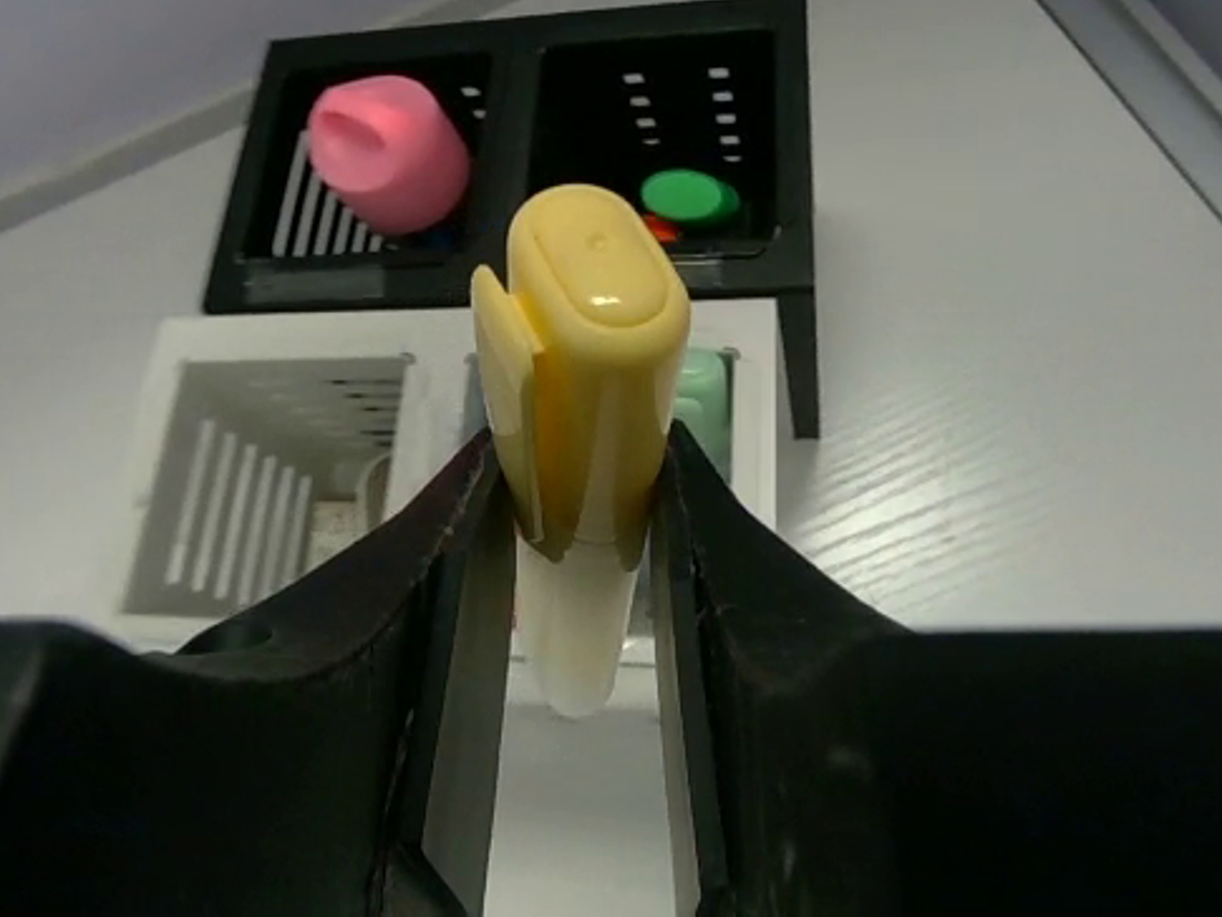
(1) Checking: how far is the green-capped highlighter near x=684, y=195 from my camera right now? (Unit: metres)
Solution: 0.304 m
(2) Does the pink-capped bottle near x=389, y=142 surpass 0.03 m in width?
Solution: yes
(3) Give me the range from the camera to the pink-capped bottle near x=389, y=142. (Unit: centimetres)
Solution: 29.6 cm
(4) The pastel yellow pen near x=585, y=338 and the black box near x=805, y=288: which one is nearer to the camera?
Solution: the pastel yellow pen
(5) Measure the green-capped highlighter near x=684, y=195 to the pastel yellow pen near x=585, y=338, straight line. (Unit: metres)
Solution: 0.209 m
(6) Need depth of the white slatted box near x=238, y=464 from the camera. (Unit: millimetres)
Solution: 318 mm
